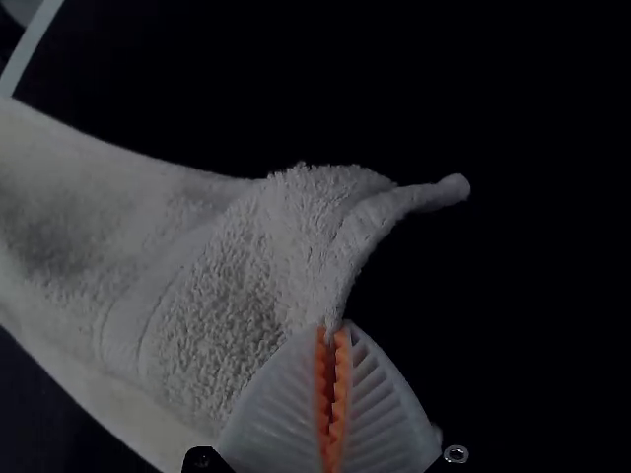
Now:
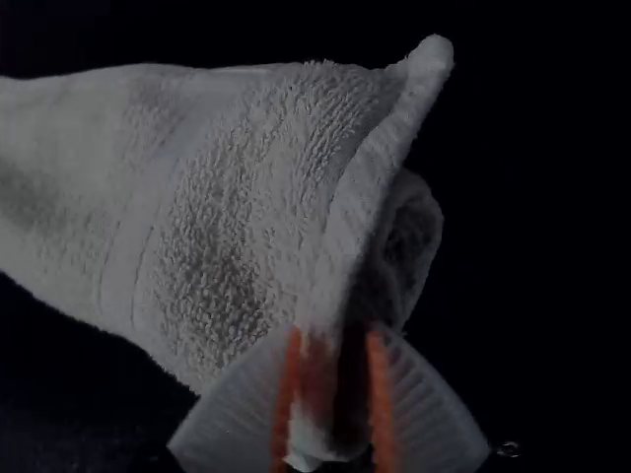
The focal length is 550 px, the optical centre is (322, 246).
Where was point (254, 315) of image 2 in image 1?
moved
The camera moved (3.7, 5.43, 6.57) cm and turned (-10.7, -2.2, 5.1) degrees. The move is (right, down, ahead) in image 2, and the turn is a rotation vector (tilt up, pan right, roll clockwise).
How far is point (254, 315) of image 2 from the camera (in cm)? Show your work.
In image 1: it moved, so can't triangulate
Estimated depth ≈ 13.1 cm
